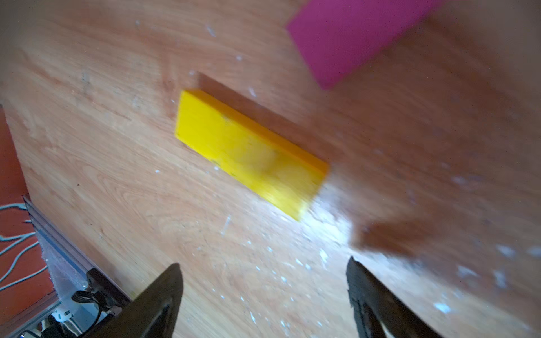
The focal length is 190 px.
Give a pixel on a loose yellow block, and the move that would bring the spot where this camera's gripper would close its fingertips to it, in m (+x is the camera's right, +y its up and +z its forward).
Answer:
[248,152], offset (-0.009, 0.057, 0.003)

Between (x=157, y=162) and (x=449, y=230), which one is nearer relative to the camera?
(x=449, y=230)

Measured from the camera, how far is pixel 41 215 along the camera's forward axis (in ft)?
1.232

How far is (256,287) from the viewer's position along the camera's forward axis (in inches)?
5.97

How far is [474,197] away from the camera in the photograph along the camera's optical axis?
0.077 meters

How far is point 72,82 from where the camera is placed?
0.599 ft

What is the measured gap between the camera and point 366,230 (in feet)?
0.327

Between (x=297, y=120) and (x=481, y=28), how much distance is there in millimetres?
70

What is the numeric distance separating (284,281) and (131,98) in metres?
0.176

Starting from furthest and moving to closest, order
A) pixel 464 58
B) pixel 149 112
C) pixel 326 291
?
pixel 149 112 > pixel 326 291 > pixel 464 58

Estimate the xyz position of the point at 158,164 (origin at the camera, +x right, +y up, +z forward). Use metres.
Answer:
(-0.090, 0.001, 0.161)

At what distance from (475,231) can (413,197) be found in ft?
0.083

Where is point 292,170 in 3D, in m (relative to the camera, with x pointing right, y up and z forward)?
(0.013, -0.002, 0.091)

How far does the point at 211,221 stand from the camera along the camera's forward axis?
0.152m

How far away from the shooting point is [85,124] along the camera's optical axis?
196 mm

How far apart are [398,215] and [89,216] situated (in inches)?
14.03

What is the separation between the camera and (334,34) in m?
0.068

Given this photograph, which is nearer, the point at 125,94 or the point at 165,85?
the point at 165,85
